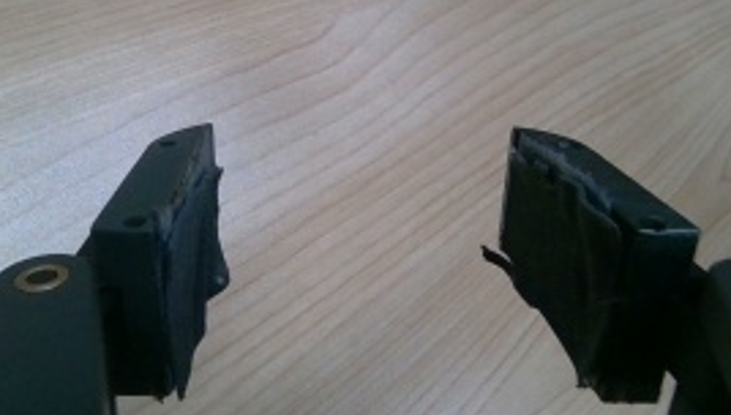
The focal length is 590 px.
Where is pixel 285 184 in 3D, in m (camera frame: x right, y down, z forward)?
(-0.024, -0.007, 0.170)

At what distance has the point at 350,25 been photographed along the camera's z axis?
7.76 inches

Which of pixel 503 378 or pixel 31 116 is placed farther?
pixel 503 378

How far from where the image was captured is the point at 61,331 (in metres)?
0.058

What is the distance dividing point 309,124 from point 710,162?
189mm

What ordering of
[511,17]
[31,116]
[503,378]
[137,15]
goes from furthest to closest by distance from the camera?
[511,17] → [503,378] → [137,15] → [31,116]

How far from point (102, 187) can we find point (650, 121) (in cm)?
22.1

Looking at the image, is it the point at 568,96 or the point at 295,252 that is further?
the point at 568,96

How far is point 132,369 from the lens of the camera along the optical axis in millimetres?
74

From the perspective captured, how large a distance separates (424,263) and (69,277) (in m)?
0.131

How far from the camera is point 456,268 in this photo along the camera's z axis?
0.192 metres

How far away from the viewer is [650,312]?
7.9 centimetres

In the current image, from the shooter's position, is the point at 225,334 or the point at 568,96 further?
the point at 568,96

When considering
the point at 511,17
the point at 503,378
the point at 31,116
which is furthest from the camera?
the point at 511,17

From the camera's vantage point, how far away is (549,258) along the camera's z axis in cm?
9.4

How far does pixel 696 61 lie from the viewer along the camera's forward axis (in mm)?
290

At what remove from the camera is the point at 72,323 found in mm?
59

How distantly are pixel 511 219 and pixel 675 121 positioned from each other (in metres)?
0.197

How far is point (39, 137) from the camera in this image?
14.0cm

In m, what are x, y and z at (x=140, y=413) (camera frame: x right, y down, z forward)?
(-0.053, 0.048, 0.137)

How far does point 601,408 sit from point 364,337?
0.088 metres

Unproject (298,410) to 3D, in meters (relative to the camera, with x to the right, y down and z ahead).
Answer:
(-0.018, 0.052, 0.155)

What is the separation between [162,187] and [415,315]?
11.5cm
